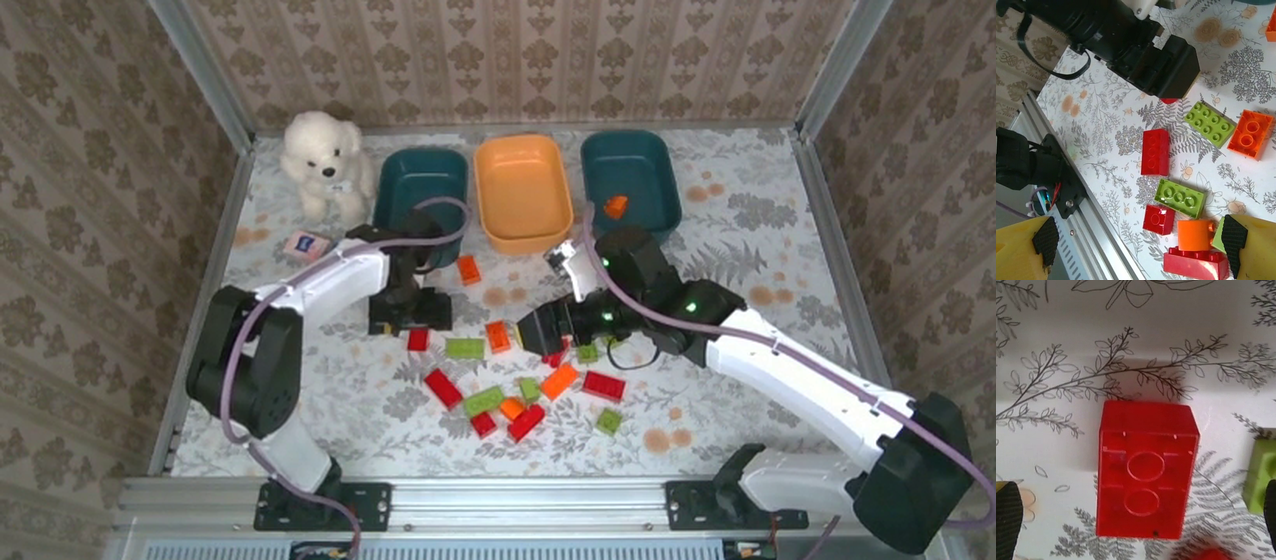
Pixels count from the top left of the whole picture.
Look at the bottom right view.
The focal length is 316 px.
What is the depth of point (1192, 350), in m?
0.11
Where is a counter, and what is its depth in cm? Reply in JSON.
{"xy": [1117, 282], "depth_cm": 10.3}
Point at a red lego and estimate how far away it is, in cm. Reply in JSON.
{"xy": [1146, 481], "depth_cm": 10.8}
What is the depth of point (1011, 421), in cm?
12.3
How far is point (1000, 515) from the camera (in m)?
0.08
